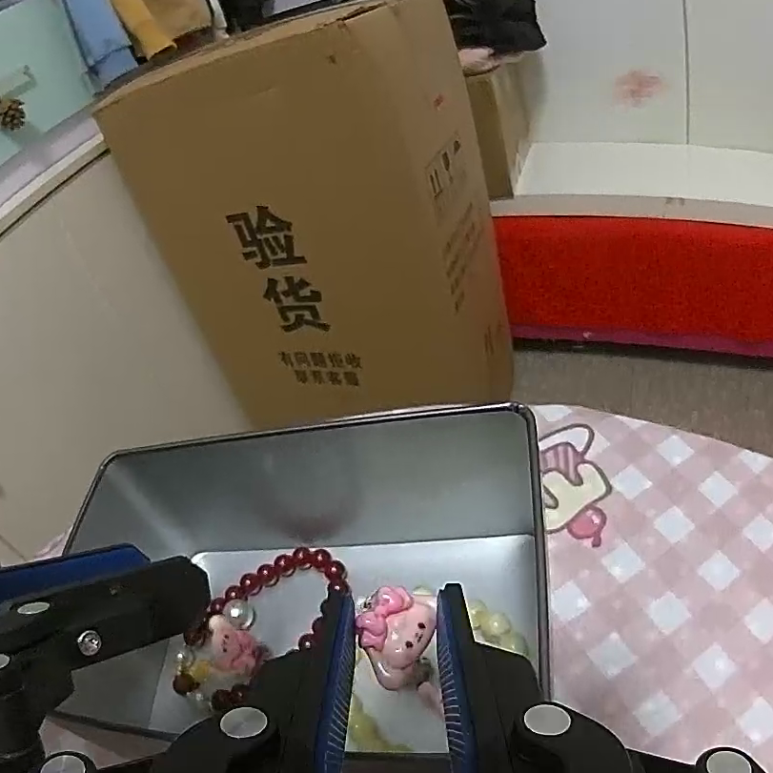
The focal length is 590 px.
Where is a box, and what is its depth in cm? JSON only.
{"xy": [498, 105], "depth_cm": 89.7}
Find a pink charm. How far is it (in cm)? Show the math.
Position in the image: (397, 625)
Opposite edges: (382, 685), (404, 589)
Size in the image = sqrt((404 - 382)^2 + (685 - 589)^2) = 98 px
Real size ≈ 2.3 cm
Depth = focal length * real size / size in the image = 590 * 2.3 / 98 = 13.8 cm
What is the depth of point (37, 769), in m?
0.06
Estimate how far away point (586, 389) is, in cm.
120.8
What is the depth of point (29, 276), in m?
0.66
